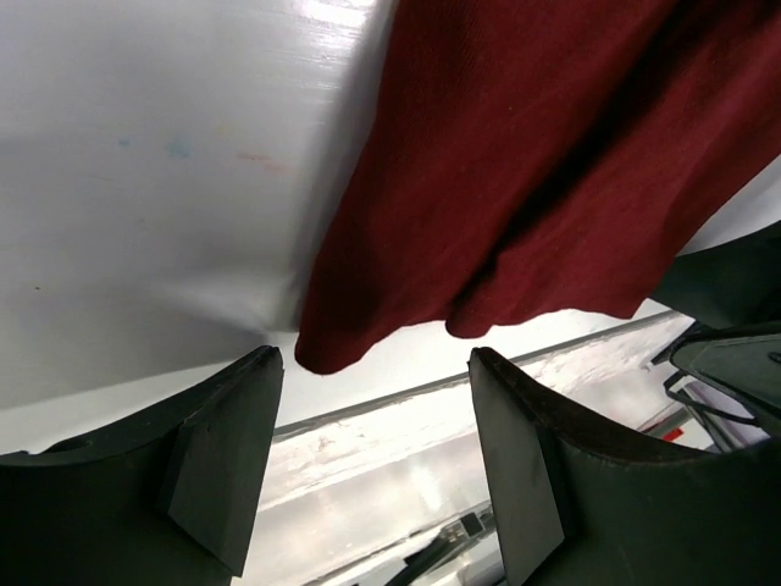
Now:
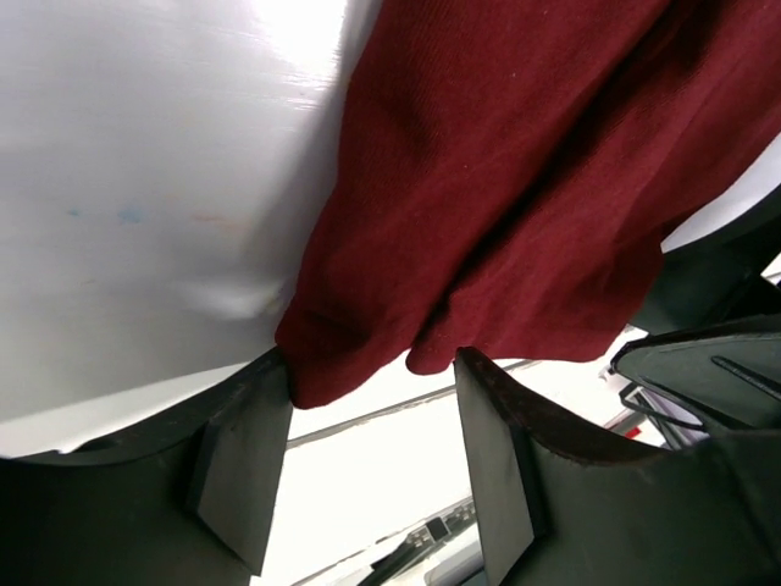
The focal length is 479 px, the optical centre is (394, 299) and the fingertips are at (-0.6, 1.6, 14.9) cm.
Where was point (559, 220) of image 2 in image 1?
[621, 178]
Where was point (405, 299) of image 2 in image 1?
[447, 258]
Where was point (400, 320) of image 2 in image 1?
[440, 281]
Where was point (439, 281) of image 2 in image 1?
[484, 242]
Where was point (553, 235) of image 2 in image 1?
[612, 195]
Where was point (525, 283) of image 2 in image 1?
[576, 250]
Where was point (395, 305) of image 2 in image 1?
[435, 266]
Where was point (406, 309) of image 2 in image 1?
[447, 270]
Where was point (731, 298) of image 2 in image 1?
out of view
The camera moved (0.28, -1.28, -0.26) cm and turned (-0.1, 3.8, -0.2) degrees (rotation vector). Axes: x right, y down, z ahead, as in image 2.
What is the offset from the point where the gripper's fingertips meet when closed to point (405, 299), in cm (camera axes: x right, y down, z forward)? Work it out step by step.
Match in image 1: (447, 258)
Lens distortion: small
Corrected for the turn = (447, 258) rotated by (0.1, -3.8, 0.2) degrees = (415, 257)
Disparity in y = 257 − 299 = -42 px
Pixels from centre = 257 − 299 = -42 px
Depth = (focal length × move down − pixels from centre × move ahead) / disparity = (479 × (-1.28) − (-42) × (-0.26)) / (-42) = (-613.12 − 10.92) / (-42) = -624.04 / (-42) = 14.9 cm
Right of the camera = (x − centre x) × depth / focal length = (405 − 394) × 14.9 / 479 = 0.3 cm
Down from the camera = (y − centre y) × depth / focal length = (299 − 299) × 14.9 / 479 = 0.0 cm
From the fingertips = (right, down, depth) − fingertips = (0.3, 0.0, 14.9) − (-0.6, 1.6, 14.9) = (0.9, -1.6, 0.0) cm
Would closing now pinch that exact spot? maybe
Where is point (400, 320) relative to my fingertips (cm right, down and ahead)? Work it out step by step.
Match in image 1: (440, 281)
Lens distortion: small
Corrected for the turn = (440, 281) rotated by (0.1, -3.8, 0.2) degrees = (408, 280)
Disparity in y = 280 − 320 = -40 px
Pixels from centre = 280 − 299 = -19 px
Depth = (focal length × move down − pixels from centre × move ahead) / disparity = (479 × (-1.28) − (-19) × (-0.26)) / (-40) = (-613.12 − 4.94) / (-40) = -618.06 / (-40) = 15.5 cm
Right of the camera = (x − centre x) × depth / focal length = (400 − 394) × 15.5 / 479 = 0.2 cm
Down from the camera = (y − centre y) × depth / focal length = (320 − 299) × 15.5 / 479 = 0.7 cm
From the fingertips = (right, down, depth) − fingertips = (0.2, 0.7, 15.5) − (-0.6, 1.6, 14.9) = (0.8, -0.9, 0.6) cm
Would closing now pinch that exact spot? maybe
